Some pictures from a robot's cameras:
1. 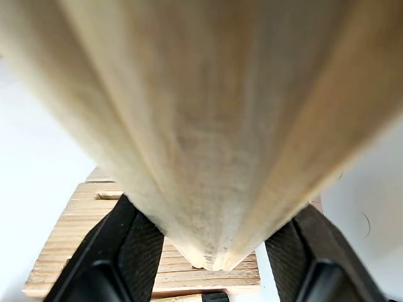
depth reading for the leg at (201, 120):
5.4 cm
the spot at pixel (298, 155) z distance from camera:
6.1 cm
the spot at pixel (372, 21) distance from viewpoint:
3.5 cm
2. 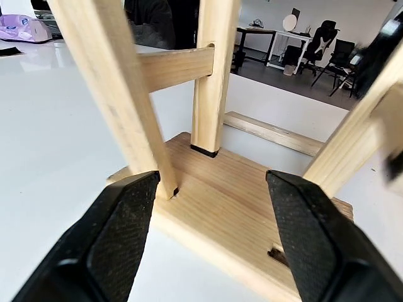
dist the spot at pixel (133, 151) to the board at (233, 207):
11.0 cm
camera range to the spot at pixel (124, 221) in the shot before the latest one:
6.1 cm
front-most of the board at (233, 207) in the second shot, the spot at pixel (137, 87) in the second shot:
the spot at pixel (137, 87) in the second shot
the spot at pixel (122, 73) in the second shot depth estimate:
10.7 cm
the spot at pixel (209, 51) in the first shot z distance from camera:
3.9 cm
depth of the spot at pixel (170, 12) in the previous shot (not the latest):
4.5 cm
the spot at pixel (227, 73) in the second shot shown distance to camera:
20.0 cm
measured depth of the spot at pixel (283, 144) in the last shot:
34.0 cm
